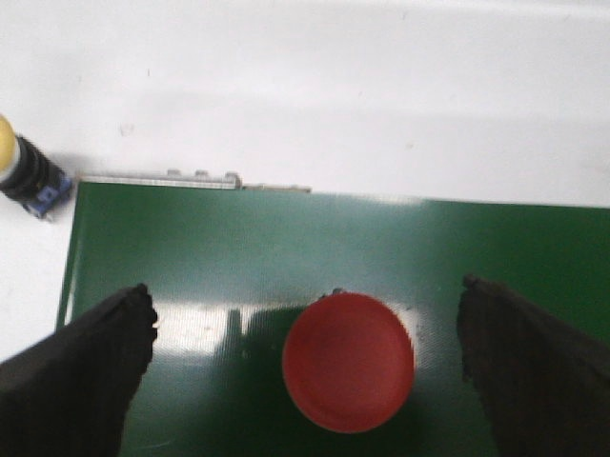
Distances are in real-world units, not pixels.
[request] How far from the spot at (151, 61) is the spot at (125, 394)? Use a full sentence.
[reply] distance from the spot at (125, 394) to the spot at (151, 61) is roughly 26.4 cm
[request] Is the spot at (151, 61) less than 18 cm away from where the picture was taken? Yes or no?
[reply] no
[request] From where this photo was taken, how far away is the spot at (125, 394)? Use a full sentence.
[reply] The spot at (125, 394) has a depth from the camera of 8.8 cm.
